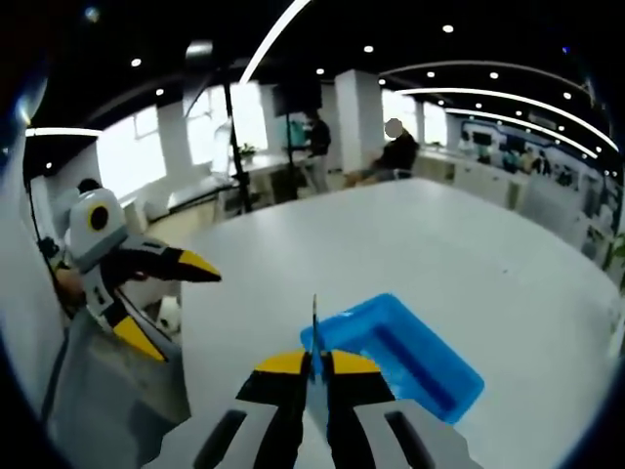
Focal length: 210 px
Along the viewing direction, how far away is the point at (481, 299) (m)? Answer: 0.264
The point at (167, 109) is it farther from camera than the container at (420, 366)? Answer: yes
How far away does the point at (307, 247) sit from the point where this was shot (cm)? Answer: 45.9
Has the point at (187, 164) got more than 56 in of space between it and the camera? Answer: yes
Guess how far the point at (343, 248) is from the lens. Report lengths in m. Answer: 0.444
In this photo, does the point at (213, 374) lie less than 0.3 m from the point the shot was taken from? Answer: yes
